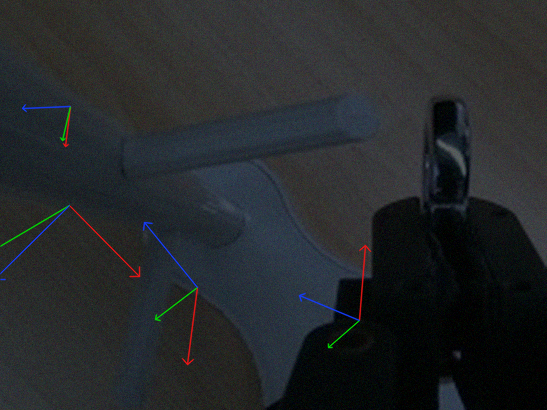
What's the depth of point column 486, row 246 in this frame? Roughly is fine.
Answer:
In this image, the depth of point column 486, row 246 is roughly 3 in.
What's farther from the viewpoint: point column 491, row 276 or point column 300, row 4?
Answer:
Of point column 491, row 276 and point column 300, row 4, the more remote from the camera is point column 300, row 4.
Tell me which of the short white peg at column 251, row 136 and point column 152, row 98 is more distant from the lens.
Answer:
Of the two, the short white peg at column 251, row 136 and point column 152, row 98, the farther is point column 152, row 98.
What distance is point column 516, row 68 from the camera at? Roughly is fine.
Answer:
In this image, the depth of point column 516, row 68 is roughly 10 in.
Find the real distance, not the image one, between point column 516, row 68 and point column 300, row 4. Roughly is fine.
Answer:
Between point column 516, row 68 and point column 300, row 4, the distance is 4 in.
